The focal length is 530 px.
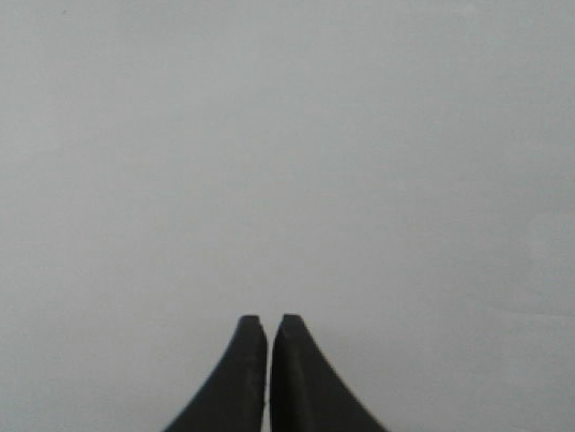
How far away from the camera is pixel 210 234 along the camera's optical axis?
29.3 cm

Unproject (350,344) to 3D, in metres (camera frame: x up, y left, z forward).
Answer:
(-0.070, -0.034, 0.291)

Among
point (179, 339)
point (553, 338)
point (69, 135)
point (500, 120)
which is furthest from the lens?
point (179, 339)

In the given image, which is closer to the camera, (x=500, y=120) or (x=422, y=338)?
(x=500, y=120)

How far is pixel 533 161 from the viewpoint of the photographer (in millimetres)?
240

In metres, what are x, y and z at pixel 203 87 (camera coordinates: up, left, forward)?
(0.066, 0.043, 0.267)

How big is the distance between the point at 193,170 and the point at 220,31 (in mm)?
73

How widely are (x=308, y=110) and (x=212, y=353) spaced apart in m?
0.156

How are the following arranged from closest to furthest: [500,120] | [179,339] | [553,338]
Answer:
[500,120], [553,338], [179,339]

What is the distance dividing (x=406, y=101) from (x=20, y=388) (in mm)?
322

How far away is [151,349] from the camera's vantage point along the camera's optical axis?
0.329 m

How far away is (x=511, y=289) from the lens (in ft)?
0.844

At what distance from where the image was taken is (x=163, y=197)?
0.963 ft

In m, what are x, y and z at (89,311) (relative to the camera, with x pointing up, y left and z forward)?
(-0.060, 0.125, 0.332)

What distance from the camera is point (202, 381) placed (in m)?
0.327

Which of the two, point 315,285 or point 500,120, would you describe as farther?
point 315,285

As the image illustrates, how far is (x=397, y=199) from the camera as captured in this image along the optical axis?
26.1 cm

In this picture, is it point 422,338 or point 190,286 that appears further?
point 190,286

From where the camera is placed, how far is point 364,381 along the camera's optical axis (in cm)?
29.5

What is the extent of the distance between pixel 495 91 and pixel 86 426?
329mm

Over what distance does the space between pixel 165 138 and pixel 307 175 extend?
8.0cm

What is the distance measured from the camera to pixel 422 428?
0.965 ft

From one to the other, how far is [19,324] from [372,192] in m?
0.251
